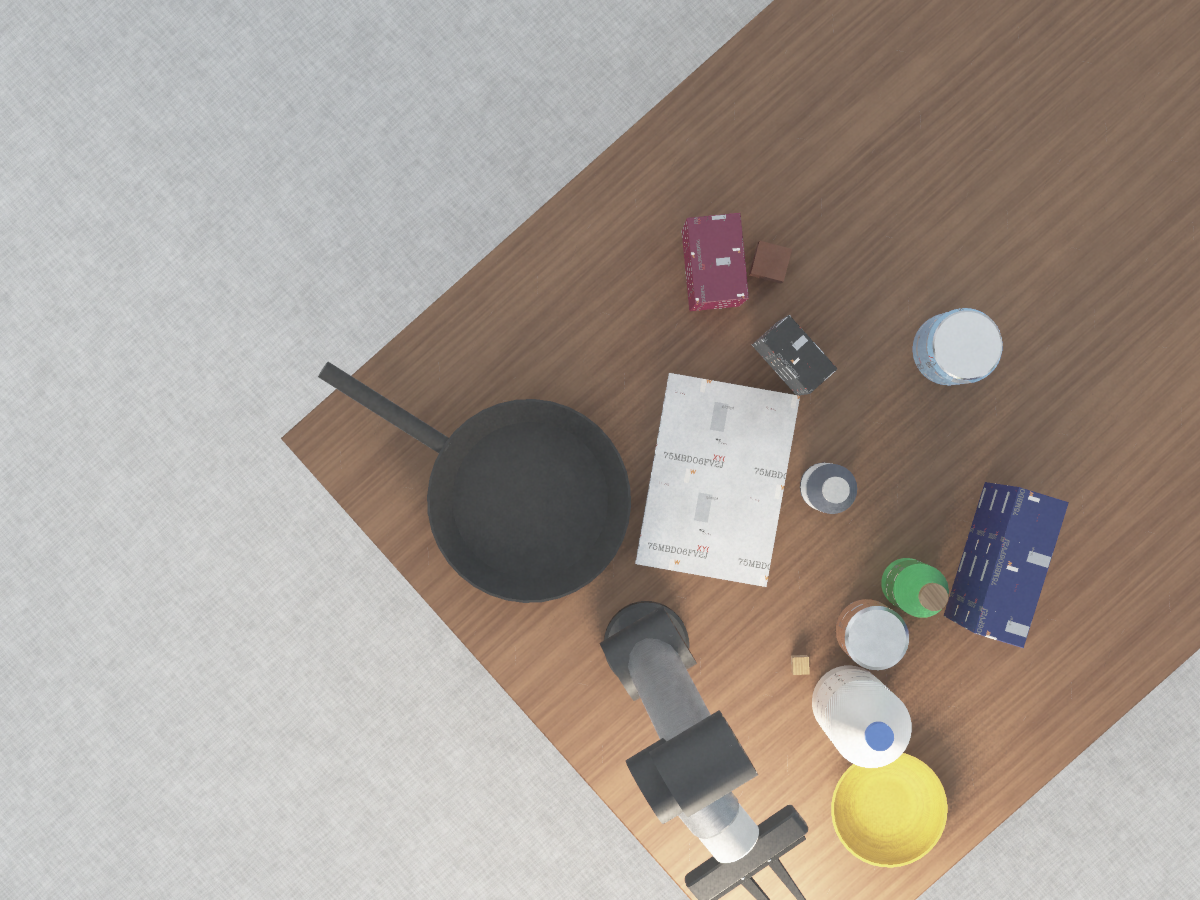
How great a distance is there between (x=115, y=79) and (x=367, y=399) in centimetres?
97.7

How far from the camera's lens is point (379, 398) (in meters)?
2.69

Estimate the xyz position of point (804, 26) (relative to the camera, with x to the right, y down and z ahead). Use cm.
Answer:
(24.4, -50.5, 275.0)

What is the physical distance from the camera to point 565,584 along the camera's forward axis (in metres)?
2.73

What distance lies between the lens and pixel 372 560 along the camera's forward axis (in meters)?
3.42

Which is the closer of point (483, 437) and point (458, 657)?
point (483, 437)

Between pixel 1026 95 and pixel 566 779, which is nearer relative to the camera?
pixel 1026 95

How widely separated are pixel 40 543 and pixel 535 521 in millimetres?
1005

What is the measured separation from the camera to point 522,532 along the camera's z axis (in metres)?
2.75

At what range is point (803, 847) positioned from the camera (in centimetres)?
276.1

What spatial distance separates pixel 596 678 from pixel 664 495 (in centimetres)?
23.5

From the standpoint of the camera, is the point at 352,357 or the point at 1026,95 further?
the point at 352,357

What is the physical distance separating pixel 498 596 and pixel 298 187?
954 millimetres

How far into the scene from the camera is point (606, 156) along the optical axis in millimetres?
2752

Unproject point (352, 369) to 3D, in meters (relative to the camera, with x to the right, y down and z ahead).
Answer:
(-0.366, -0.119, 3.415)

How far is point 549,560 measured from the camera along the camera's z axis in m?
2.75

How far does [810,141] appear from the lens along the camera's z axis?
2.75 meters
